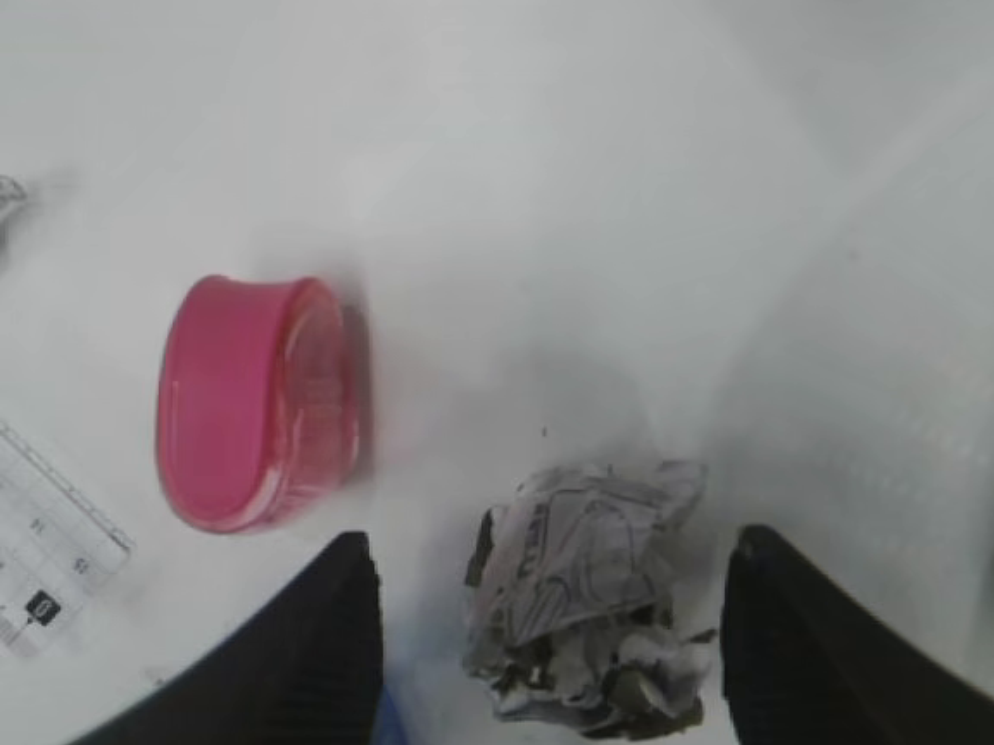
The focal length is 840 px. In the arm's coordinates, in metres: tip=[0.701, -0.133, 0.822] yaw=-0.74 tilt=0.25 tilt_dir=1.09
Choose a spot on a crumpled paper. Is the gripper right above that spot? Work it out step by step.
Crumpled paper: at (587, 599)
Spot straight below the gripper: (549, 538)
Gap right in the image: about 0.005 m
Gap up in the image: about -0.006 m
Image right, in the arm's axes = (cos(yaw), sin(yaw)) = (cos(-0.74), sin(-0.74)) = (0.738, -0.674)
Image up, in the arm's axes = (-sin(yaw), cos(yaw)) = (0.674, 0.738)
Move = gap right * image right + gap up * image up = 0.005 * (0.738, -0.674) + (-0.006) * (0.674, 0.738) = (0.000, -0.008) m
Target = tip + move = (0.701, -0.133) + (0.000, -0.008) = (0.701, -0.141) m
Distance to move = sqrt(0.000^2 + (-0.008)^2) = 0.008 m
Lined up (within 0.02 m)? 0.008 < 0.02, so yes
